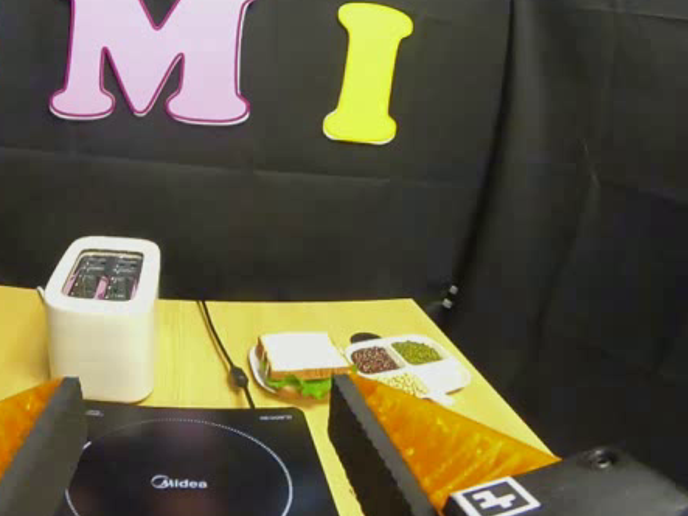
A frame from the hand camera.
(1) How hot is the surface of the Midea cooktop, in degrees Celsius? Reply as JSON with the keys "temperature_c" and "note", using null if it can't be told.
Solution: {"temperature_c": null, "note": "The photo doesn't show how hot the cooktop is."}
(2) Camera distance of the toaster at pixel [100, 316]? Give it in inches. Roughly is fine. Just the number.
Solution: 19
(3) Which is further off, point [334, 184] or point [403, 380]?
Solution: point [334, 184]
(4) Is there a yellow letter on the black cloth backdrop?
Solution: Yes, there is.
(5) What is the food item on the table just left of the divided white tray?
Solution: A sandwich
